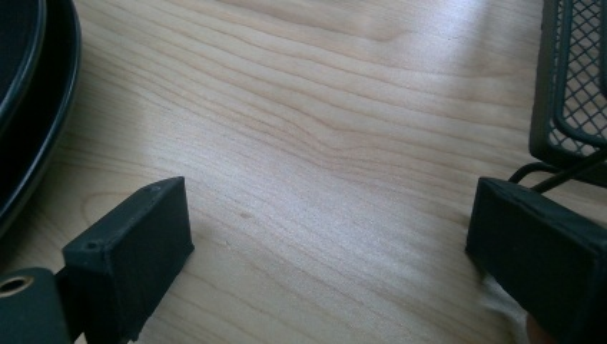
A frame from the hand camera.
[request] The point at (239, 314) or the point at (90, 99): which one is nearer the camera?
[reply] point at (239, 314)
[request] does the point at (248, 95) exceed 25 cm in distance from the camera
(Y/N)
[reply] N
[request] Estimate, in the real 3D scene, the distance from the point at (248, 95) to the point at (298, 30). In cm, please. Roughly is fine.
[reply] 4
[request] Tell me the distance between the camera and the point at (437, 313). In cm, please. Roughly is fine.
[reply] 9
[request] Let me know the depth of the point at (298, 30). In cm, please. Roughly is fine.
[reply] 14
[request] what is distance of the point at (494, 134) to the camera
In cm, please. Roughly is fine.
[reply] 12
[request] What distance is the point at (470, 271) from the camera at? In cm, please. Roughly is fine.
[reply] 9
